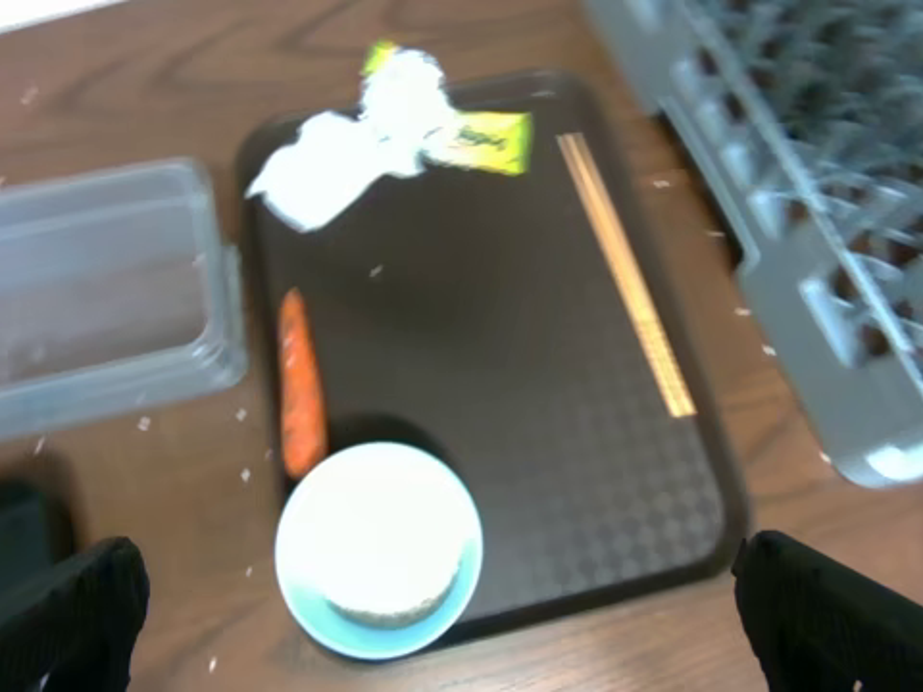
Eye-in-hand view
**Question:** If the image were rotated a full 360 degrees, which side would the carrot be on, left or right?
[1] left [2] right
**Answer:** 1

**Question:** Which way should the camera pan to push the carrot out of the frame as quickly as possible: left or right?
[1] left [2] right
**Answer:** 2

